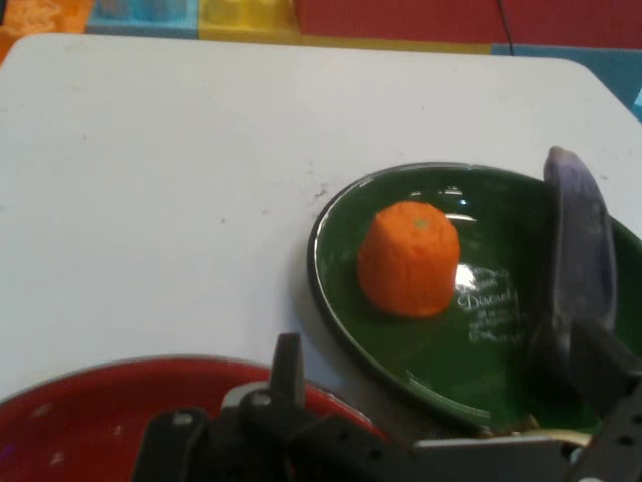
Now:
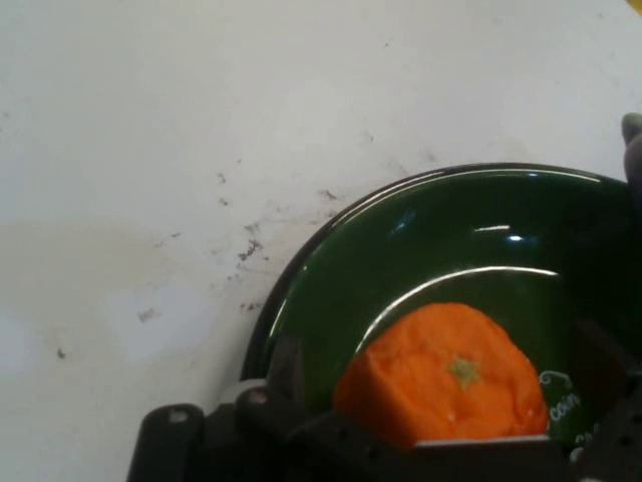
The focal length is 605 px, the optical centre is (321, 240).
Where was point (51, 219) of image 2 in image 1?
[222, 170]
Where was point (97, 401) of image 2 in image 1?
[238, 239]
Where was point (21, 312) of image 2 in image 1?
[206, 203]
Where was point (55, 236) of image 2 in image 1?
[223, 177]
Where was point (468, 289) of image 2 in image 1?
hidden
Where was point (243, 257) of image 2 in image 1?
[316, 195]
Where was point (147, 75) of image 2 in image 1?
[277, 114]
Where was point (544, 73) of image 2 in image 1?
[530, 127]
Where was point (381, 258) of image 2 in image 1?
[391, 198]
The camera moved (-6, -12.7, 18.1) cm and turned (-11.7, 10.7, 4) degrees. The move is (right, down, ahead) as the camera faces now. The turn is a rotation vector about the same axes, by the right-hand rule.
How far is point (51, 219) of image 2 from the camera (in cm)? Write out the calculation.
Match in image 1: (222, 170)
Lens distortion: small
Corrected for the turn = (222, 170) rotated by (11.7, -10.7, -4) degrees = (83, 45)
Shift in y = 45 - 219 = -174 px
Pixels from centre = 45 - 240 = -195 px
Depth = (focal length * move down - pixels from centre * move ahead) / shift = (605 * (-12.7) - (-195) * 18.1) / (-174) = (-7683.5 - (-3529.5)) / (-174) = -4154 / (-174) = 23.9 cm
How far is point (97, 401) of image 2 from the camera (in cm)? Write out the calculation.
Match in image 1: (238, 239)
Lens distortion: small
Corrected for the turn = (238, 239) rotated by (11.7, -10.7, -4) degrees = (111, 121)
Shift in y = 121 - 401 = -280 px
Pixels from centre = 121 - 240 = -119 px
Depth = (focal length * move down - pixels from centre * move ahead) / shift = (605 * (-12.7) - (-119) * 18.1) / (-280) = (-7683.5 - (-2153.9)) / (-280) = -5529.6 / (-280) = 19.7 cm
